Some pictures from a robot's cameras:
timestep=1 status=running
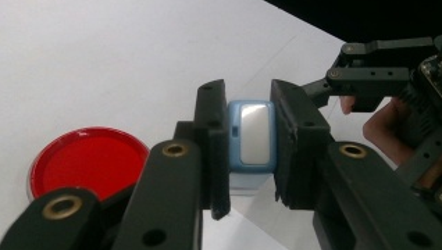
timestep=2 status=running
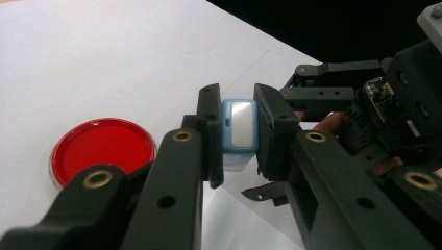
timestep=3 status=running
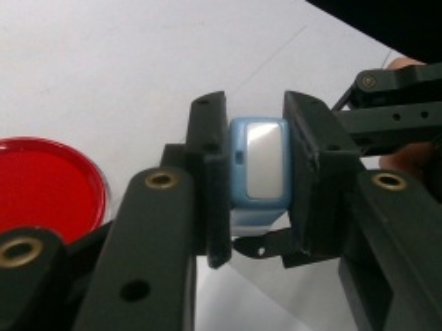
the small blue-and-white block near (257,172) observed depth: 10 cm.
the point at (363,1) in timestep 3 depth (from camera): 59 cm.
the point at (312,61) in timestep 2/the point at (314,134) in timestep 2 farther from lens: The point at (312,61) in timestep 2.
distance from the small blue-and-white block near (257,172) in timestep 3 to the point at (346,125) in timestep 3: 6 cm.
